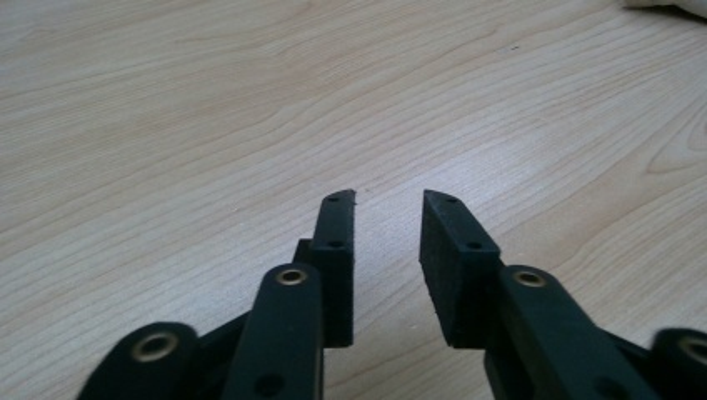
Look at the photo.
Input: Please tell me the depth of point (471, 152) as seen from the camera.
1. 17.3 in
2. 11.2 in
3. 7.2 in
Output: 3.
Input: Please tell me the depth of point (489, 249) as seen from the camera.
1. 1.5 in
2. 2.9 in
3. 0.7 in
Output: 2.
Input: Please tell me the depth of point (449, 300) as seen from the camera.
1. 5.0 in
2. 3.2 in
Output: 2.
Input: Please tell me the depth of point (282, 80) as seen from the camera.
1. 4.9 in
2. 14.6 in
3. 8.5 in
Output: 3.
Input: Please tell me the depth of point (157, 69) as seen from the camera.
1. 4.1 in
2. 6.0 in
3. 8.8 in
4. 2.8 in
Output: 3.
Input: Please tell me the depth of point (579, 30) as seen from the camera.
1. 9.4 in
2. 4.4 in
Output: 1.
